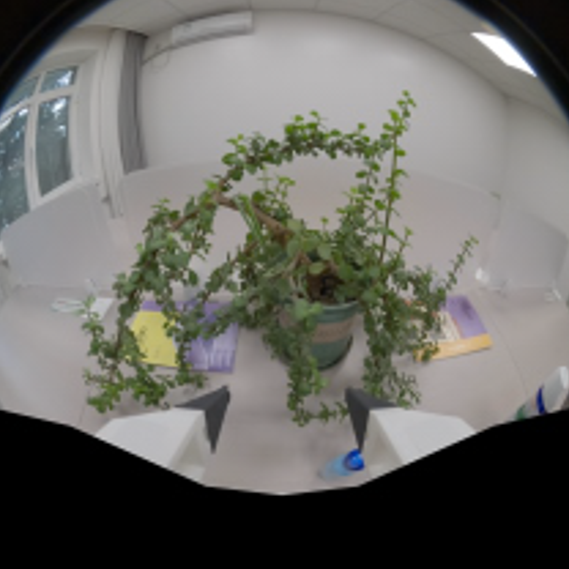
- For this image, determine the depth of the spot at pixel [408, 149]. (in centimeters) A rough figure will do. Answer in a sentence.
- The spot at pixel [408, 149] appears at a camera distance of 152 centimeters.
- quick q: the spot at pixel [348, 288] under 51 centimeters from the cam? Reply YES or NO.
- YES
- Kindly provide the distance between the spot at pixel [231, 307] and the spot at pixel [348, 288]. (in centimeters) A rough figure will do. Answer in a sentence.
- The estimated distance from the spot at pixel [348, 288] to the spot at pixel [231, 307] is 14 centimeters.
